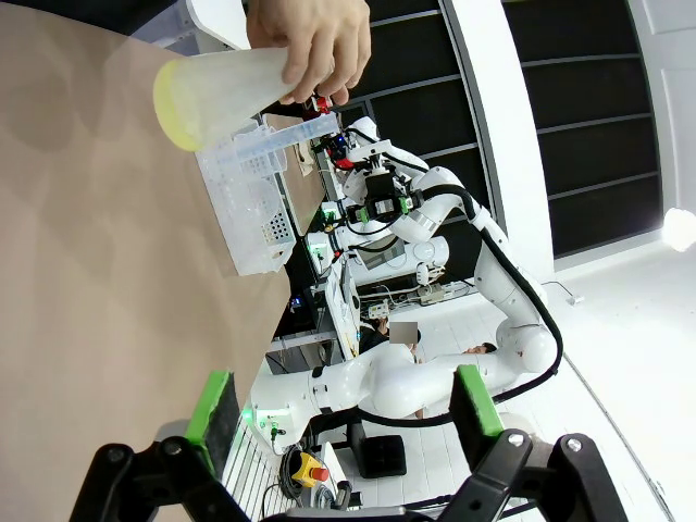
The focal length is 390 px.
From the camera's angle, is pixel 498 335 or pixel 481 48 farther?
pixel 481 48

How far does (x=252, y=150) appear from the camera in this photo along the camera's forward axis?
0.659 meters

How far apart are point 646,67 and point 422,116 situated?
11.221 ft

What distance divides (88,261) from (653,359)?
13.638ft

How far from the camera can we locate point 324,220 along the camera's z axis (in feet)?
8.511

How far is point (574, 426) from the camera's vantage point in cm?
265.3

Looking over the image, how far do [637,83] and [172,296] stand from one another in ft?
19.545

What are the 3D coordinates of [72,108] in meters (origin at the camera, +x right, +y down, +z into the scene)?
(-0.291, -0.170, 0.321)

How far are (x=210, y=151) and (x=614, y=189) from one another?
18.323 ft

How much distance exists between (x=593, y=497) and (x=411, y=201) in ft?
1.951

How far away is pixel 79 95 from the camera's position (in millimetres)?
335

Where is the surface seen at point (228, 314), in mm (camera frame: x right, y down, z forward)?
(-191, 76, 618)

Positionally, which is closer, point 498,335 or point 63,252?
point 63,252

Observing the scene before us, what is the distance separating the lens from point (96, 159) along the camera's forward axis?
1.176 feet

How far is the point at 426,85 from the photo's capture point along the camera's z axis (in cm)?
436.5

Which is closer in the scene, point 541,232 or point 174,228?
point 174,228

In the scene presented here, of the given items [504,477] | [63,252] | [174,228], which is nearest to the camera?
[504,477]

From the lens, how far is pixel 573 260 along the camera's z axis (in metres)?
4.888

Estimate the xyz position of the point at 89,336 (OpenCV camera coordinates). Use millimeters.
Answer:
(-234, 63, 303)

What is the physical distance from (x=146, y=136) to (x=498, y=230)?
710mm

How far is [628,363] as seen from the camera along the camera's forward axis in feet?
9.784

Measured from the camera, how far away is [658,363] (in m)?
2.789

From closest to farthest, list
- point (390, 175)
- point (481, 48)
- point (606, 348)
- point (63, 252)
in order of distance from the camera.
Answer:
point (63, 252) → point (390, 175) → point (606, 348) → point (481, 48)
